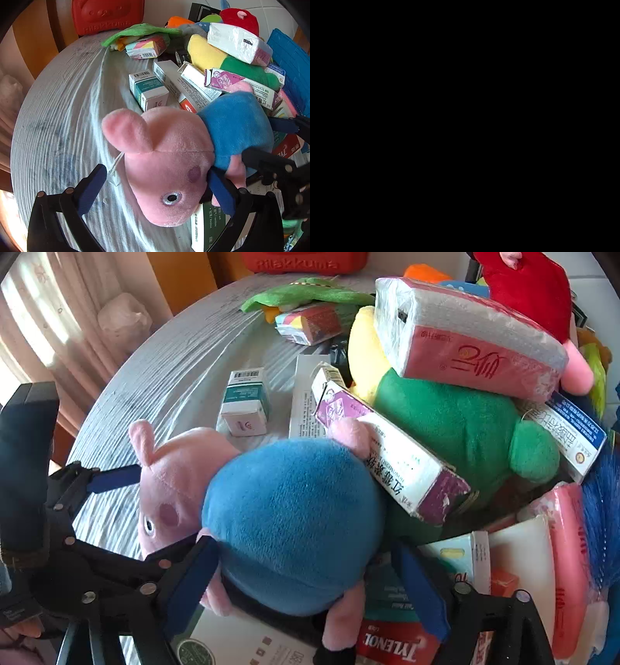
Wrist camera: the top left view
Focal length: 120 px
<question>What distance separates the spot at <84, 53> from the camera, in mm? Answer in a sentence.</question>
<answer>Measured from the camera, the spot at <84, 53> is 248 millimetres away.</answer>
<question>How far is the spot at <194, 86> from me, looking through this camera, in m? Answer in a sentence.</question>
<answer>Looking through the camera, the spot at <194, 86> is about 0.18 metres away.</answer>
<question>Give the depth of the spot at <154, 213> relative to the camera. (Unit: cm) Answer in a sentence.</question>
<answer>Seen from the camera, the spot at <154, 213> lies at a depth of 8 centimetres.</answer>
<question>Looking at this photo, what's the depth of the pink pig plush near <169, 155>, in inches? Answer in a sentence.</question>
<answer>The camera sees the pink pig plush near <169, 155> at a depth of 3 inches.</answer>
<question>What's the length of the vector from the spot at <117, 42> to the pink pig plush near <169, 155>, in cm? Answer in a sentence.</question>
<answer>A string stretched from the spot at <117, 42> to the pink pig plush near <169, 155> would measure 26 centimetres.</answer>
